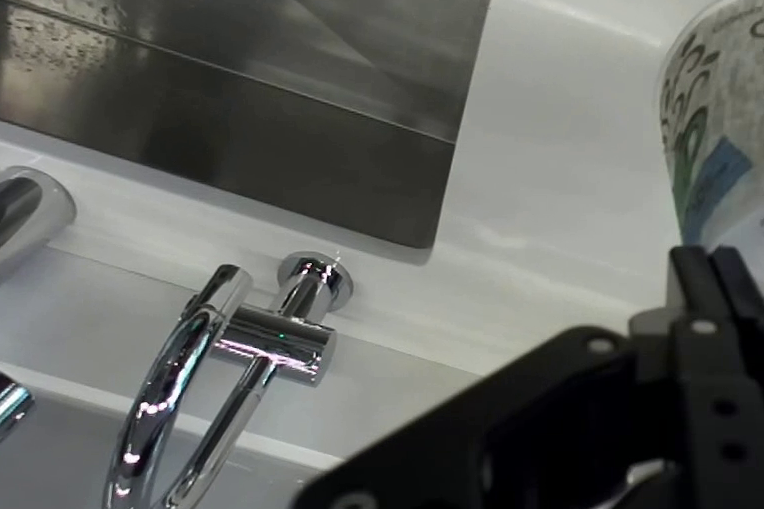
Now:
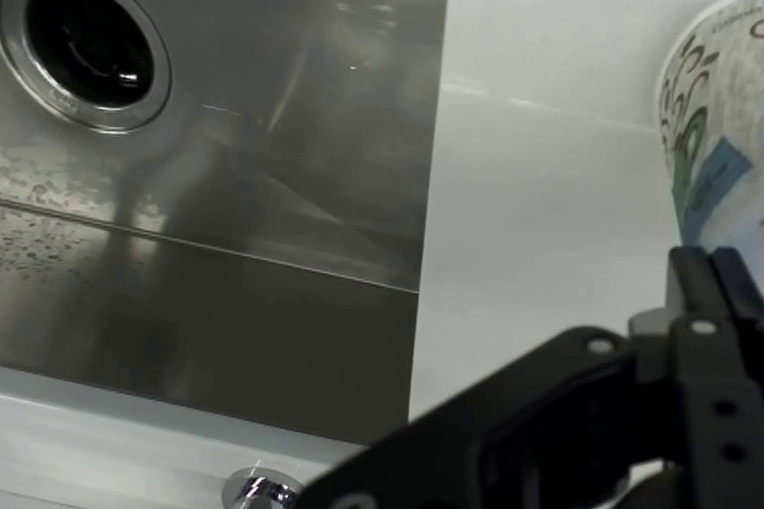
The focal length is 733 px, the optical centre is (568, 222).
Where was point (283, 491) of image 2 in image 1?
[327, 270]
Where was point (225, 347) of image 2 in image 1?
[276, 160]
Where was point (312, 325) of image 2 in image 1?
[347, 152]
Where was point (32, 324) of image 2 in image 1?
[114, 123]
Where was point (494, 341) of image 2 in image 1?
[517, 157]
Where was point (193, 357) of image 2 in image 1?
[251, 164]
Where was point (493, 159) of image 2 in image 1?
[537, 6]
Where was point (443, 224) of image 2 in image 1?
[490, 55]
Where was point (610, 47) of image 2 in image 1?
out of view
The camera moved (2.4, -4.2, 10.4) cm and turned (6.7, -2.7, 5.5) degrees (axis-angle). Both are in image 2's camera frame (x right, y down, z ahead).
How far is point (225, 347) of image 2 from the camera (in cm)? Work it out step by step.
In image 1: (276, 160)
Lens distortion: small
With the camera's turn undone = (276, 160) rotated by (-6.7, 2.7, -5.5) degrees = (315, 272)
Shift in x = 315 - 225 = 90 px
Pixels from centre = 315 - 568 = -253 px
Depth = (focal length × move right - pixels from centre × move ahead) / shift = (733 × 2.4 - (-253) × 10.4) / 90 = (1759.2 - (-2631.2)) / 90 = 4390.4 / 90 = 48.8 cm
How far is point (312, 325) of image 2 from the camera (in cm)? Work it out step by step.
In image 1: (347, 152)
Lens distortion: small
With the camera's turn undone = (347, 152) rotated by (-6.7, 2.7, -5.5) degrees = (383, 258)
Shift in x = 383 - 312 = 71 px
Pixels from centre = 383 - 568 = -185 px
Depth = (focal length × move right - pixels from centre × move ahead) / shift = (733 × 2.4 - (-185) × 10.4) / 71 = (1759.2 - (-1924)) / 71 = 3683.2 / 71 = 51.9 cm
